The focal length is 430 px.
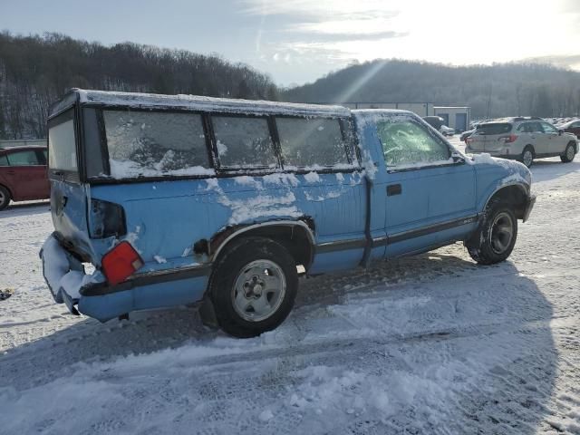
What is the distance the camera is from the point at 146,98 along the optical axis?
3074 mm

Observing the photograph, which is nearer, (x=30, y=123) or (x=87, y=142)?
(x=87, y=142)

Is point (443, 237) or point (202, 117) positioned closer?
point (202, 117)

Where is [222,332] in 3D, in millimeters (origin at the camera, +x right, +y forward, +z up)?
(-569, 3646, -965)

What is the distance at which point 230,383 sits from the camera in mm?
2922

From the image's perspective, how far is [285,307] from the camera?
3.66 m

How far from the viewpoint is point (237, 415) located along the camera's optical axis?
260cm

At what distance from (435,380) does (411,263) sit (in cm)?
264

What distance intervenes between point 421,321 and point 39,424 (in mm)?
2894

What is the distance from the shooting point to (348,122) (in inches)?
162

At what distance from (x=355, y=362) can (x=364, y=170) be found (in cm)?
178

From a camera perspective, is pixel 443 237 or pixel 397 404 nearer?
pixel 397 404

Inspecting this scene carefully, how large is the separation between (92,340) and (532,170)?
1469cm

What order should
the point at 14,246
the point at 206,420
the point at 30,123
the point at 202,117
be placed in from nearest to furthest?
1. the point at 206,420
2. the point at 202,117
3. the point at 14,246
4. the point at 30,123

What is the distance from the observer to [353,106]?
223 feet

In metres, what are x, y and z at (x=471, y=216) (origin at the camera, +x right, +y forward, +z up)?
(2.06, 4.91, 0.02)

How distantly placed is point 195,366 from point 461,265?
353cm

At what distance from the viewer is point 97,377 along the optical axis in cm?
303

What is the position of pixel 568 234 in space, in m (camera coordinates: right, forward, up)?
(4.12, 6.40, -0.25)

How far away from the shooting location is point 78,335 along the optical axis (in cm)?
369

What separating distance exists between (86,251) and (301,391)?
1818 mm

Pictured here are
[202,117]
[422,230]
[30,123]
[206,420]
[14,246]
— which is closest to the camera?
[206,420]

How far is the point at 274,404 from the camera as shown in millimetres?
2674
